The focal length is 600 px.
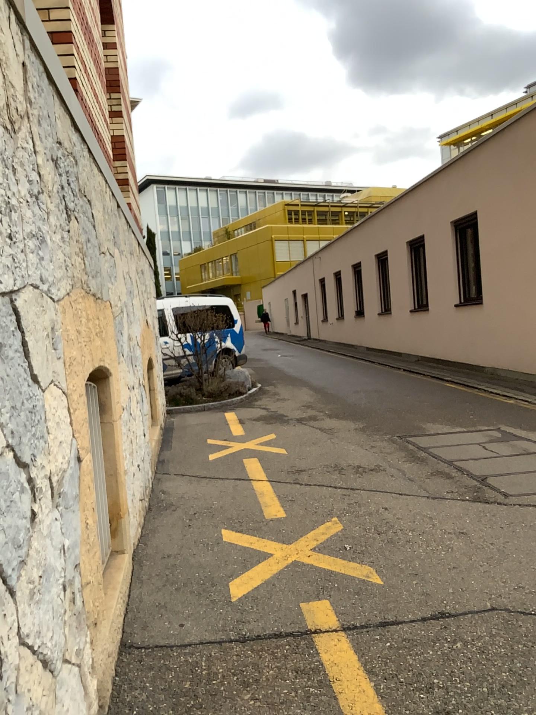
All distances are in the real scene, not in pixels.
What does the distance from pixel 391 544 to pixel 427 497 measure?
3.09ft

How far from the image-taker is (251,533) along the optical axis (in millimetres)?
3871

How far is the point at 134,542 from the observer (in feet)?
12.2

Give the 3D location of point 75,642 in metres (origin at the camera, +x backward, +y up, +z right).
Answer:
(-1.82, -0.89, -0.58)

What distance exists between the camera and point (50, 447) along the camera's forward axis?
5.83 feet

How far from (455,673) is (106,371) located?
6.90ft

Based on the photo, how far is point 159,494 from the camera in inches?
187

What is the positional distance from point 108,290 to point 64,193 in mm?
1220

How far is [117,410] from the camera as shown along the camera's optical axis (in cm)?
328

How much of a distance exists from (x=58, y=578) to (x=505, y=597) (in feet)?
7.10

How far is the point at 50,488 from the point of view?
1740 mm

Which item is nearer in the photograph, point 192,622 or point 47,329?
point 47,329

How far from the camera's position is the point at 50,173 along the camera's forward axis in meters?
2.05

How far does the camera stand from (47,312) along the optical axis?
1758 millimetres

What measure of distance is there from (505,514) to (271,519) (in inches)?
61.9

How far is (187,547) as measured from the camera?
3670 mm

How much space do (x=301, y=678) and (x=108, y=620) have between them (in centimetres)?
78

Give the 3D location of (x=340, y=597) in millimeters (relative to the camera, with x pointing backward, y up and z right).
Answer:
(-2955, -1229, 366)

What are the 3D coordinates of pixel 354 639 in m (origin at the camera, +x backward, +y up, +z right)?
(-2.59, -1.26, 0.38)
